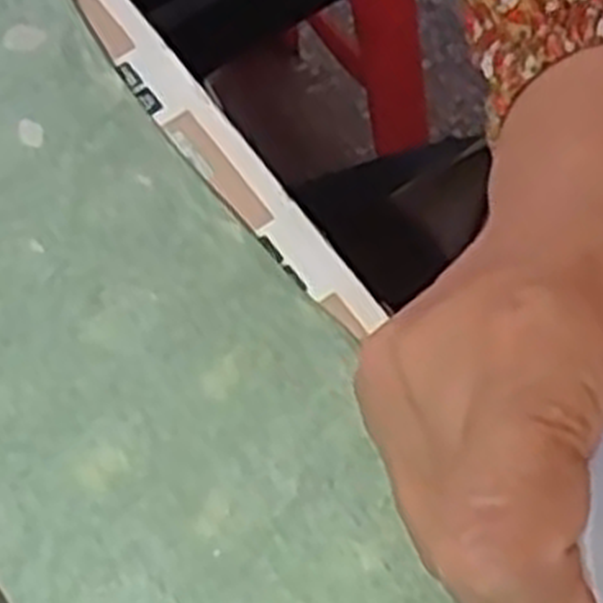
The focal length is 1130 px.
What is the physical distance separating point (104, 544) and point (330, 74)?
3.572 feet

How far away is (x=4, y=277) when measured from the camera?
1.340ft

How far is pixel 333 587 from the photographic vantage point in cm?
35.5

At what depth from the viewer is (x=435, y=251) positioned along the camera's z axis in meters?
0.534

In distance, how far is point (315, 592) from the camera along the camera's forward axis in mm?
355

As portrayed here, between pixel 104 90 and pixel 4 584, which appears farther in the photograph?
pixel 104 90

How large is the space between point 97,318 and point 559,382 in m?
0.226

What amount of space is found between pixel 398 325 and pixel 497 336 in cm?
3.5

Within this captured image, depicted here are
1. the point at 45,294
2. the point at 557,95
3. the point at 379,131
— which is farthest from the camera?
the point at 379,131

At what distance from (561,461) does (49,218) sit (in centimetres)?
26.4

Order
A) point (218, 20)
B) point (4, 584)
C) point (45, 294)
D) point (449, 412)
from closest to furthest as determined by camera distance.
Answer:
1. point (449, 412)
2. point (4, 584)
3. point (45, 294)
4. point (218, 20)

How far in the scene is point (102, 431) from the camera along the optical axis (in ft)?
1.247

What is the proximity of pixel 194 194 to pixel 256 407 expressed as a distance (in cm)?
8.7

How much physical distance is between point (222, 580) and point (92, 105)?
19.0 centimetres

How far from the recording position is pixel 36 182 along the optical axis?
42.4cm

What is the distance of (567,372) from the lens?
0.683 feet

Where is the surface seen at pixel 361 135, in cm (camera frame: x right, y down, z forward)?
(7.2, -19.9, 136.0)

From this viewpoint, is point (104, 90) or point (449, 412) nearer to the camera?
point (449, 412)

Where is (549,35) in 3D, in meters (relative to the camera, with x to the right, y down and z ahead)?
(0.067, -0.072, 0.305)

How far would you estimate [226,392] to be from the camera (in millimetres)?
385

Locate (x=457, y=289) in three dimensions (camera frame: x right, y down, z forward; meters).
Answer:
(0.033, -0.003, 0.240)

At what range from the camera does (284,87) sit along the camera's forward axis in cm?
137.5

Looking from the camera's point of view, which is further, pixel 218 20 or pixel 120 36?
pixel 218 20
